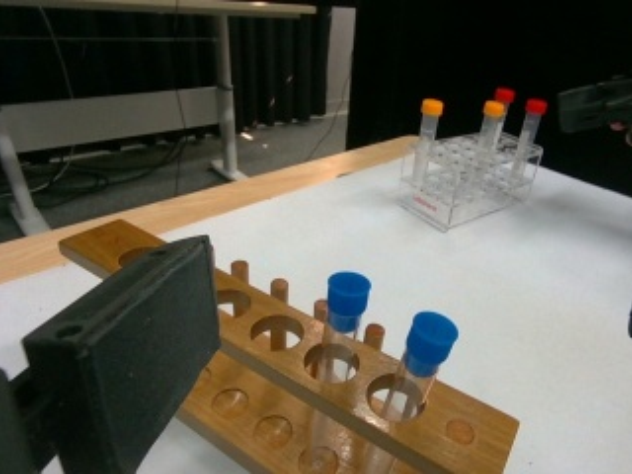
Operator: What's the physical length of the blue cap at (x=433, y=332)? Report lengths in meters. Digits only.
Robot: 0.02
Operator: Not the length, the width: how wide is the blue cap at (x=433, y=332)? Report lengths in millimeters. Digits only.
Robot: 14
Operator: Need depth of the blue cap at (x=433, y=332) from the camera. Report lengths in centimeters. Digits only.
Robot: 15
